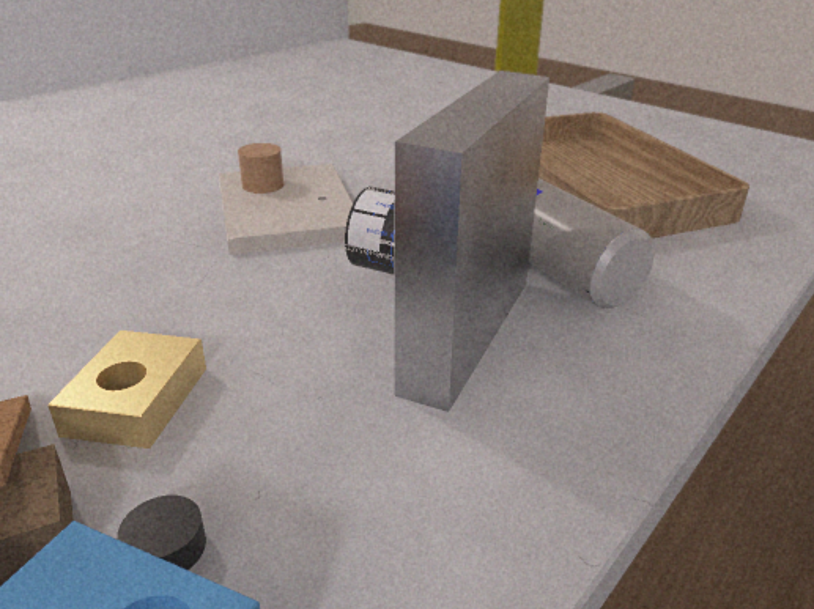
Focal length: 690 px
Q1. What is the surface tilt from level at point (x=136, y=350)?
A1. Approx. 0°

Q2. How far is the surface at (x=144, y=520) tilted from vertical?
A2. Approx. 90°

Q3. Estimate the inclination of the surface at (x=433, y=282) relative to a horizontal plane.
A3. Approx. 90°

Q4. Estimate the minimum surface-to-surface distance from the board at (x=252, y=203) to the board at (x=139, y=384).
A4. Approx. 122 millimetres

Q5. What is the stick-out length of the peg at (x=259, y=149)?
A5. Approx. 30 millimetres

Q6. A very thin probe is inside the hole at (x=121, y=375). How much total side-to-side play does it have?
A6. Approx. 22 millimetres

